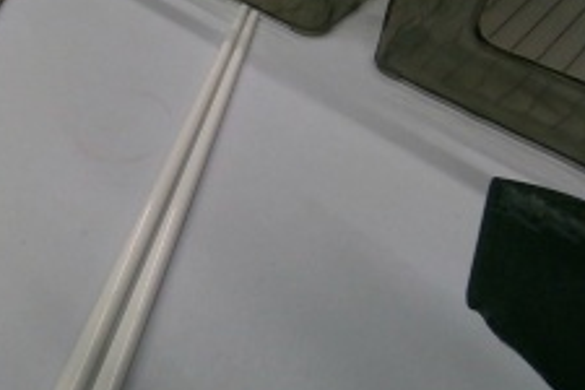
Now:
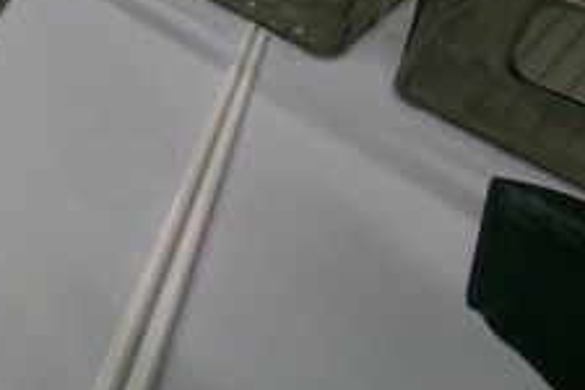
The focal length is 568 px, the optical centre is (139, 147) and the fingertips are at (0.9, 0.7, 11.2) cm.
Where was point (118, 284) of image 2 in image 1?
[114, 229]
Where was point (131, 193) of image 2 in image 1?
[130, 149]
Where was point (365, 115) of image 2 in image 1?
[347, 85]
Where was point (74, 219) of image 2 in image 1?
[75, 171]
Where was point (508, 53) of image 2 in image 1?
[474, 21]
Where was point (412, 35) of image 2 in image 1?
[389, 12]
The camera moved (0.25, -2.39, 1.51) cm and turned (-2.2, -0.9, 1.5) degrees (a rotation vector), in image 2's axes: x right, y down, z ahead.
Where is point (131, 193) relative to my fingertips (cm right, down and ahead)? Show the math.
Same point in image 1: (130, 149)
Lens distortion: small
Without the rotation = (130, 149) rotated by (2.2, 0.9, -1.5) degrees = (139, 127)
Disparity in y = 127 - 193 = -66 px
Pixels from centre = 127 - 147 = -20 px
Depth = (focal length * move down - pixels from centre * move ahead) / disparity = (568 * (-2.39) - (-20) * 1.51) / (-66) = (-1357.52 - (-30.2)) / (-66) = -1327.32 / (-66) = 20.1 cm
Right of the camera = (x - centre x) * depth / focal length = (131 - 139) * 20.1 / 568 = -0.3 cm
Down from the camera = (y - centre y) * depth / focal length = (193 - 147) * 20.1 / 568 = 1.6 cm
From the fingertips = (right, down, depth) - fingertips = (-0.3, 1.6, 20.1) - (0.9, 0.7, 11.2) = (-1.2, 0.9, 8.9) cm
Between the fingers? no
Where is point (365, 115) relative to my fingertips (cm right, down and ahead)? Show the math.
Same point in image 1: (347, 85)
Lens distortion: small
Without the rotation = (347, 85) rotated by (2.2, 0.9, -1.5) degrees = (356, 57)
Disparity in y = 57 - 115 = -58 px
Pixels from centre = 57 - 147 = -90 px
Depth = (focal length * move down - pixels from centre * move ahead) / disparity = (568 * (-2.39) - (-90) * 1.51) / (-58) = (-1357.52 - (-135.9)) / (-58) = -1221.62 / (-58) = 21.1 cm
Right of the camera = (x - centre x) * depth / focal length = (365 - 139) * 21.1 / 568 = 8.4 cm
Down from the camera = (y - centre y) * depth / focal length = (115 - 147) * 21.1 / 568 = -1.2 cm
From the fingertips = (right, down, depth) - fingertips = (8.4, -1.2, 21.1) - (0.9, 0.7, 11.2) = (7.5, -1.9, 9.9) cm
Between the fingers? no
